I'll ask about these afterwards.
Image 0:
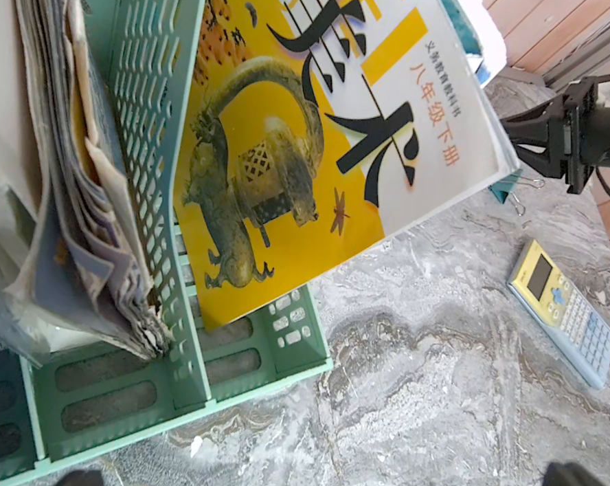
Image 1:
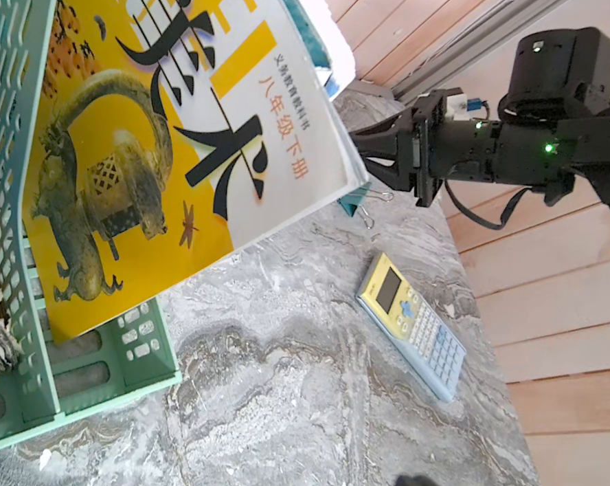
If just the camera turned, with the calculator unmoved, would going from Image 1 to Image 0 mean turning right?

No

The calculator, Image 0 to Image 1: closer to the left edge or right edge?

Left edge

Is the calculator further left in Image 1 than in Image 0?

Yes

